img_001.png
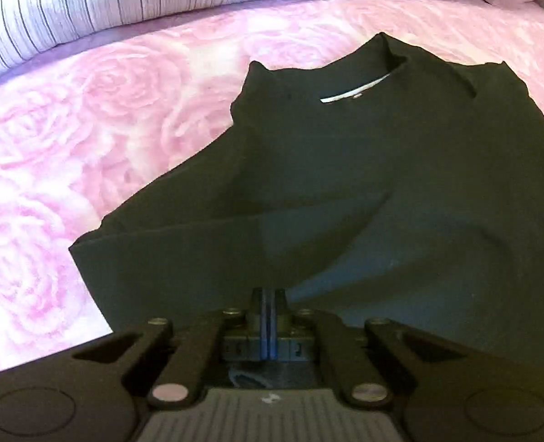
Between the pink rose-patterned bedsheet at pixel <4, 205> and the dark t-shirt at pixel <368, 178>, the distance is 0.23 metres.
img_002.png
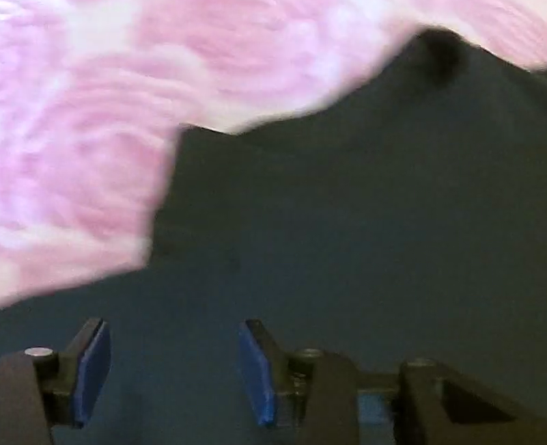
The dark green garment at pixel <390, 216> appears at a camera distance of 0.22 metres.
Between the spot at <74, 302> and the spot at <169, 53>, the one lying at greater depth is the spot at <169, 53>.
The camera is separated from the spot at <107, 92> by 0.24 metres.
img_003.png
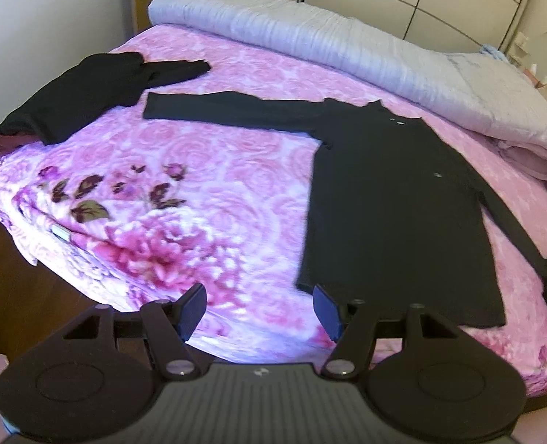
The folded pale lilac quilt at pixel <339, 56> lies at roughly 0.73 metres from the camera.
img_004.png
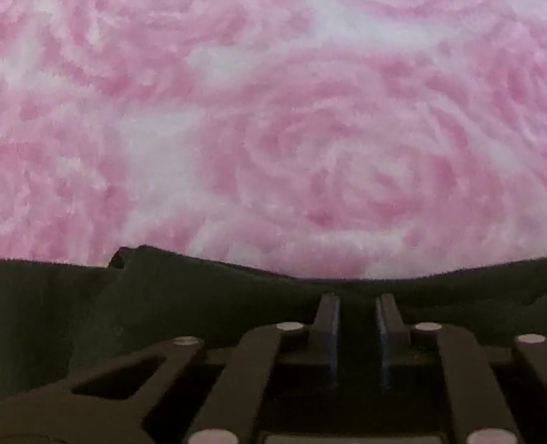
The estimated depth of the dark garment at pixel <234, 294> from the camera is 0.14 metres.
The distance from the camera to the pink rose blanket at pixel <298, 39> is 0.19 metres.
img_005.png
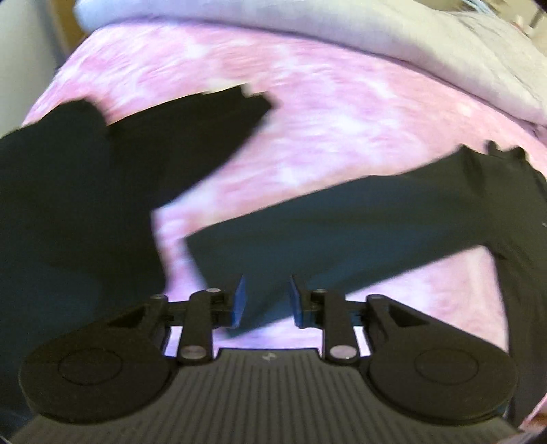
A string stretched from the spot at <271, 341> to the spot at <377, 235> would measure 0.15 metres.
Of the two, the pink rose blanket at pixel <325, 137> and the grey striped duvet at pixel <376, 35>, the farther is the grey striped duvet.
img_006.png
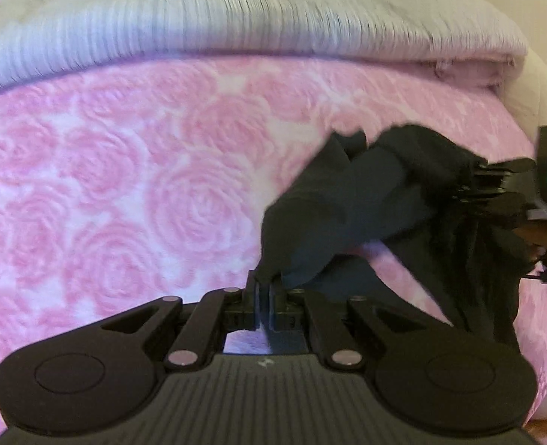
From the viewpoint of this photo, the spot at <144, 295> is 0.23 metres away.
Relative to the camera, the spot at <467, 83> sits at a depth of 0.59 metres.
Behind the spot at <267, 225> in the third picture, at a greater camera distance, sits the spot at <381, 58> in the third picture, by 0.30 metres.
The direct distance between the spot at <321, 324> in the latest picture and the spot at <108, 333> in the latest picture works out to 0.06 metres.
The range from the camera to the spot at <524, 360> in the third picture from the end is 0.08 metres.
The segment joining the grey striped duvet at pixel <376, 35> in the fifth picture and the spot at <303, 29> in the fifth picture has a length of 0.16 metres.
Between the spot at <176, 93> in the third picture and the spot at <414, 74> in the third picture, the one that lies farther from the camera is the spot at <414, 74> in the third picture.
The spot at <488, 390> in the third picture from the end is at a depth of 0.07 metres.
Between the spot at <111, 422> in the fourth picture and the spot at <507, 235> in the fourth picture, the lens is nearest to the spot at <111, 422> in the fourth picture.
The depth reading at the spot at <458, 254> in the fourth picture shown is 0.16 metres.
